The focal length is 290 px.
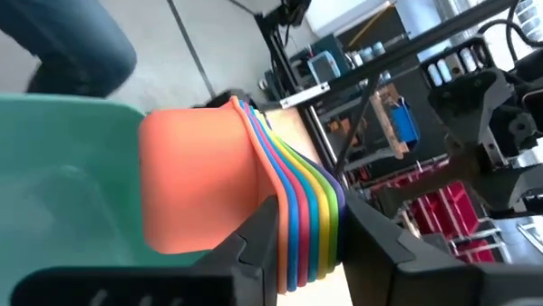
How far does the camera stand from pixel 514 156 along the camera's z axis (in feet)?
0.929

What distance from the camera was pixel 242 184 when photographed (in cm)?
11.8

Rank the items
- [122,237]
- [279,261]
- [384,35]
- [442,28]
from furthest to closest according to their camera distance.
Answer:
[384,35]
[442,28]
[122,237]
[279,261]

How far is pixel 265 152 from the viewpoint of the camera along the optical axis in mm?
113

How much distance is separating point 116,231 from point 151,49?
5.475 feet

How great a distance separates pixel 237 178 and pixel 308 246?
4.4 centimetres

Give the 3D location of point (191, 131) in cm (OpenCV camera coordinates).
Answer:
(-3.3, -0.9, 12.0)

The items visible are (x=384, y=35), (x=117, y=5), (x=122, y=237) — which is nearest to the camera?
(x=122, y=237)

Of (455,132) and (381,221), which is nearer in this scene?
(381,221)

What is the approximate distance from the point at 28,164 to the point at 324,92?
2.189 ft

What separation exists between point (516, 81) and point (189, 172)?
13.49 inches

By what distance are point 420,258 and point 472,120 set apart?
261 millimetres

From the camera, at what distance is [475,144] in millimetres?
279

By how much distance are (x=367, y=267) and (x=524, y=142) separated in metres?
0.308

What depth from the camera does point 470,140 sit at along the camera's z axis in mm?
273

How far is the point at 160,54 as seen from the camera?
173.9 cm

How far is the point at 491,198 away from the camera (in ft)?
0.926

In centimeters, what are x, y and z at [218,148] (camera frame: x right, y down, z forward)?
(-2.1, -0.2, 11.8)

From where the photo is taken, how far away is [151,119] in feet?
0.402

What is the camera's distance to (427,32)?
0.690m

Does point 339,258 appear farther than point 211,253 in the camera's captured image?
Yes

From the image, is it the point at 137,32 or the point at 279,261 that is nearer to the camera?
the point at 279,261

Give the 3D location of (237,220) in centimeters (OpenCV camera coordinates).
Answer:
(-1.4, 2.8, 12.0)
